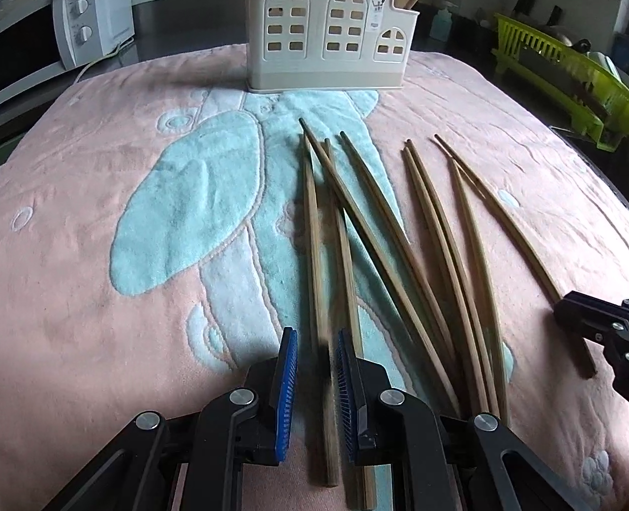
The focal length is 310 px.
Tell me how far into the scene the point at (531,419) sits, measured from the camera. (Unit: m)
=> About 0.112 meters
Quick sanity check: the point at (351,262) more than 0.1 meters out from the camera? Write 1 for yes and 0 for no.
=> 1
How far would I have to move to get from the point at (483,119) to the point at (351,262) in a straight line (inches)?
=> About 11.7 inches
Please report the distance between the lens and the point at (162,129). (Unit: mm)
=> About 242 millimeters
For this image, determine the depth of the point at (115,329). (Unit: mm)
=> About 127 millimeters
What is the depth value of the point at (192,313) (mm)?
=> About 139 millimeters
